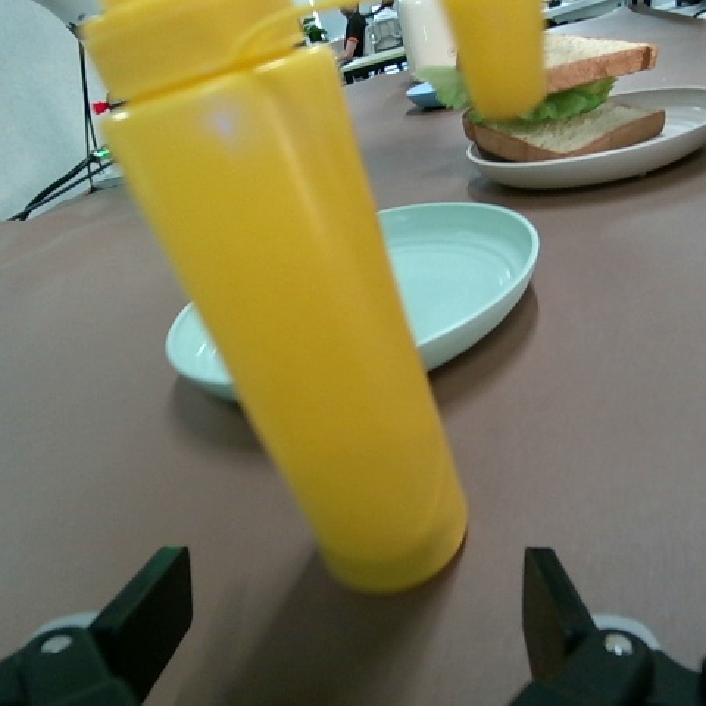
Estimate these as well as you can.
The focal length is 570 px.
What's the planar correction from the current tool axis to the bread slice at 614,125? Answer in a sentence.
Relative to where the gripper currently aims, the bread slice at 614,125 lies 17.5 cm to the right and 20.1 cm up.
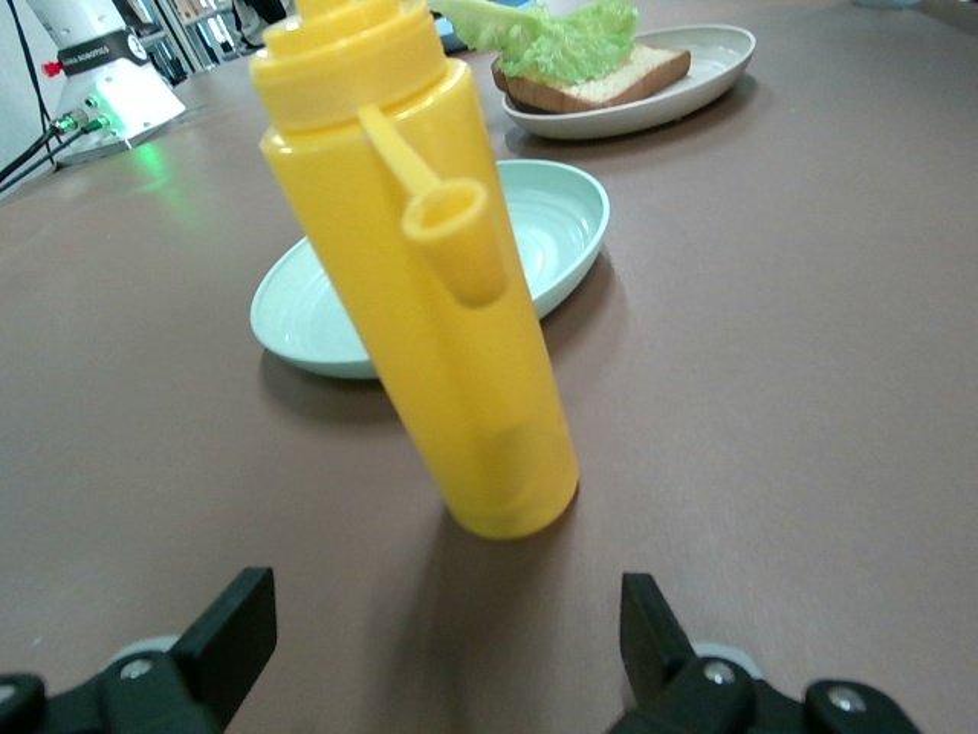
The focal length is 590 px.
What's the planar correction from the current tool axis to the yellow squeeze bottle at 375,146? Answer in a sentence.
Relative to where the gripper currently aims, the yellow squeeze bottle at 375,146 lies 1.0 cm to the left and 10.5 cm up.
